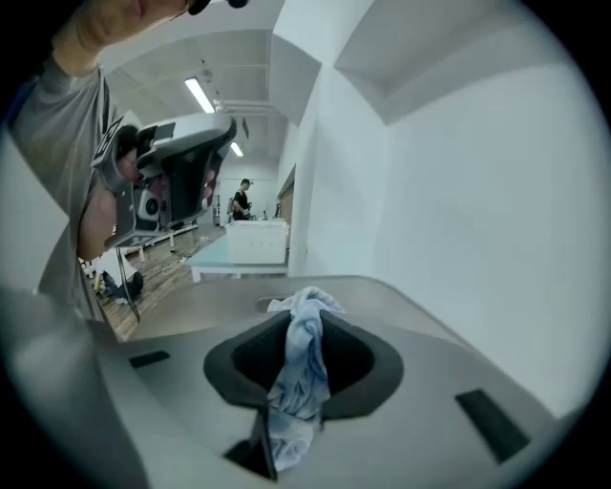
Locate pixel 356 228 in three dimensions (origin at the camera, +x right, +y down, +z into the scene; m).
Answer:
(0.125, -0.036, 0.343)

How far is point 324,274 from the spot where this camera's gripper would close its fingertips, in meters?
0.258

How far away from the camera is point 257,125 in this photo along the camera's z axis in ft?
8.592

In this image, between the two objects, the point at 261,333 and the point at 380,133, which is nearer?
the point at 261,333

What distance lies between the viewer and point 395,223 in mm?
296

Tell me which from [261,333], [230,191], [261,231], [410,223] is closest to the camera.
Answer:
[261,333]

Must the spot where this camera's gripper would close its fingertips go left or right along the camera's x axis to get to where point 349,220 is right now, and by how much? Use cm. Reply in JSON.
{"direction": "right", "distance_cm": 11.3}

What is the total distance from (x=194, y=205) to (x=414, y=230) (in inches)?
14.03

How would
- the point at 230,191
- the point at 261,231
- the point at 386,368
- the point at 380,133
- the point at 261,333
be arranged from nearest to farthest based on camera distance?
the point at 386,368 < the point at 261,333 < the point at 380,133 < the point at 261,231 < the point at 230,191

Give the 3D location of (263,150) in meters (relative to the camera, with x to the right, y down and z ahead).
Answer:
(-1.254, -2.791, 3.794)

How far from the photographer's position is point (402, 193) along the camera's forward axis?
27.1 cm

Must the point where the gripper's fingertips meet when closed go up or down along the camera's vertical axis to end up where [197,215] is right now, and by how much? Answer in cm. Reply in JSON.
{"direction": "up", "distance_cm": 8.5}

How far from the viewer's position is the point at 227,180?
380.0cm

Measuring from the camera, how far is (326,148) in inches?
11.23

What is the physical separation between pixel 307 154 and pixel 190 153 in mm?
332

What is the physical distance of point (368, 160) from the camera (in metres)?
0.307

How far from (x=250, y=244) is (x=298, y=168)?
43.6cm

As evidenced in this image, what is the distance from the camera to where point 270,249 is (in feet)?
2.439

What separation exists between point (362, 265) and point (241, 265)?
0.620 m

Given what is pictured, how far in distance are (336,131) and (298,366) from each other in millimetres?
402

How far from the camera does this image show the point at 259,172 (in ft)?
12.845

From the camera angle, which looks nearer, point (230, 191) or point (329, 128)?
point (329, 128)

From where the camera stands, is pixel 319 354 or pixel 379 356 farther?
pixel 319 354

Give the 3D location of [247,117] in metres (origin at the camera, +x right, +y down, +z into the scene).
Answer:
(-1.182, -2.559, 2.267)

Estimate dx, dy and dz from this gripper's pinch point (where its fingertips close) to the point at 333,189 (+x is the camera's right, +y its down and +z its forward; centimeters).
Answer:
(7.0, -17.5, 20.4)

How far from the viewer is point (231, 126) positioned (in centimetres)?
10.5

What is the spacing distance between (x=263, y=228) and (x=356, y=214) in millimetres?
503
